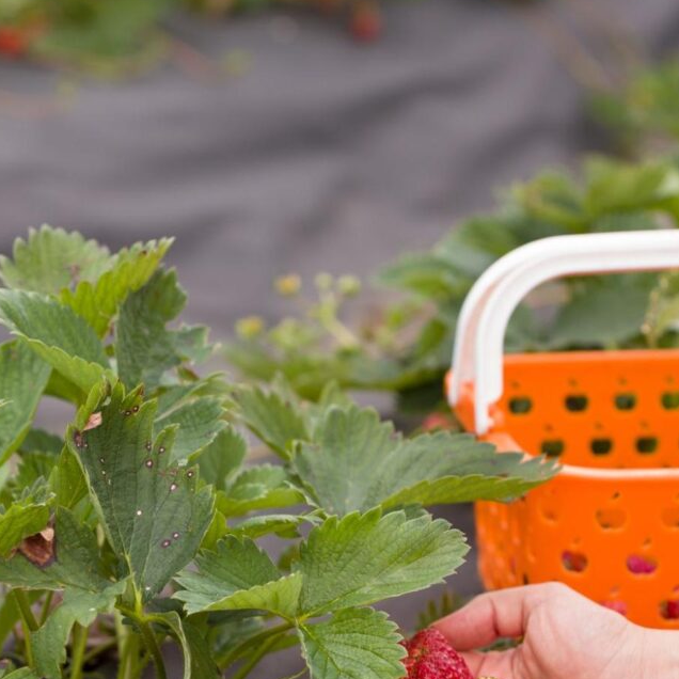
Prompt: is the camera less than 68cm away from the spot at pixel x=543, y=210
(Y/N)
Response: N

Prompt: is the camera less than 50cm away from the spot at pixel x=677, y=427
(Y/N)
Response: N

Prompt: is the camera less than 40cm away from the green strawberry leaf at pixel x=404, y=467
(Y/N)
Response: N

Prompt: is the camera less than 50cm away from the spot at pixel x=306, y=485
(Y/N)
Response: N

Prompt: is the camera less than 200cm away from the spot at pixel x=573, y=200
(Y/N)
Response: Y

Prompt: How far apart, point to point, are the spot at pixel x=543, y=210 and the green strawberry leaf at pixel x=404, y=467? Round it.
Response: ~41cm

